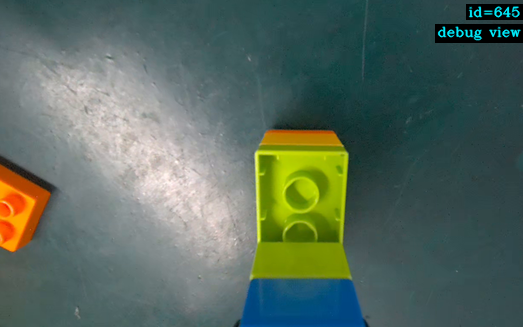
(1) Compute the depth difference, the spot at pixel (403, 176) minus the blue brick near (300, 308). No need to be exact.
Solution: 0.07 meters.
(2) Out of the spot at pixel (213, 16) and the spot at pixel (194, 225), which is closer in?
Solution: The spot at pixel (213, 16).
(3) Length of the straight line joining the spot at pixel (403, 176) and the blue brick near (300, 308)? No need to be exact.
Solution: 0.10 meters.
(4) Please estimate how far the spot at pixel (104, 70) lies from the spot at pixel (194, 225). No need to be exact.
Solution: 0.08 meters.
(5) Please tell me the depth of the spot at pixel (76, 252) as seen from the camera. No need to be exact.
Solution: 0.17 meters.
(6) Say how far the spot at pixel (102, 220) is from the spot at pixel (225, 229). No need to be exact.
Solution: 0.06 meters.
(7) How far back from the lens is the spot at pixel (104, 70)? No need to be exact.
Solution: 0.14 meters.
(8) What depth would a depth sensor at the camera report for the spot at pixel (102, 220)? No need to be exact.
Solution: 0.16 meters.
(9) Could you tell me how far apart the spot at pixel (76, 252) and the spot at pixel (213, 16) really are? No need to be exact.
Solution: 0.14 meters.
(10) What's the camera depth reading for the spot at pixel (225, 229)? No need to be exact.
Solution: 0.16 meters.
